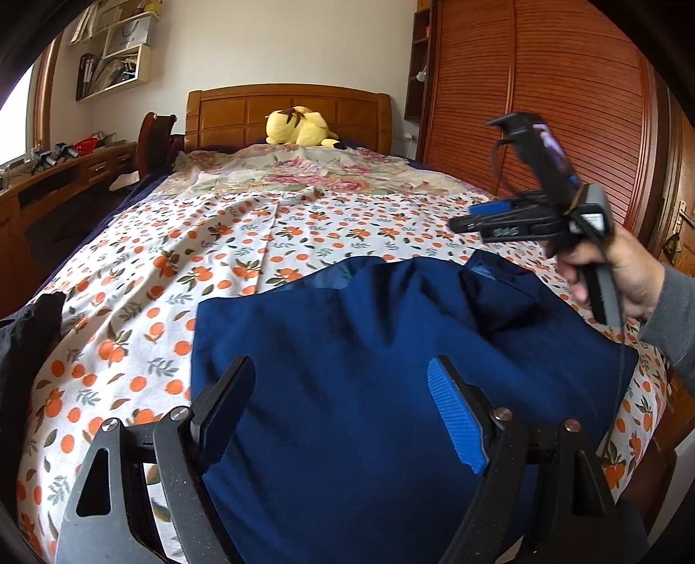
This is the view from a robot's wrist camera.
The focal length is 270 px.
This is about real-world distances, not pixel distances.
(1) How far does the point at 497,186 sit from the point at 439,83?
Solution: 820 millimetres
(2) What's the z-distance of the point at 320,122 from the camera?
Solution: 1328 millimetres
(3) How far is the point at 357,423 from the point at 320,122?
Solution: 1591 millimetres
(4) What is the distance between the camera and the point at 247,495?
Solution: 117 millimetres
(5) Give me the depth of the point at 267,141.
Solution: 1358 millimetres
(6) i need the depth for the point at 218,368
Solution: 195 millimetres
